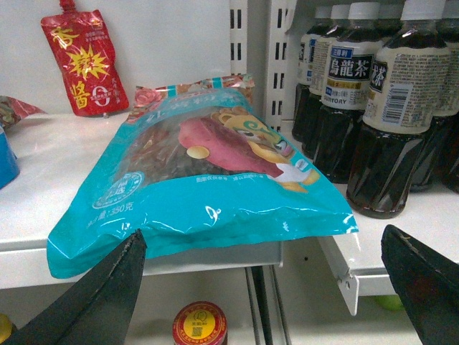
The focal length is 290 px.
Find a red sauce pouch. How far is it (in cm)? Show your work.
Location: (84, 60)
Edge pixels: (59, 67), (113, 46)
Size in the image = sqrt((113 - 59)**2 + (67 - 46)**2) = 58 px
Actual size ~ 9.0 cm
Distance = focal length * actual size / size in the image = 290 * 9.0 / 58 = 45.0 cm
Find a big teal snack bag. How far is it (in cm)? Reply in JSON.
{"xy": [209, 195], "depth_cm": 20.3}
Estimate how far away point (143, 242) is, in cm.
10.1
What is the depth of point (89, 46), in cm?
44.7
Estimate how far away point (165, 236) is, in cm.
19.2
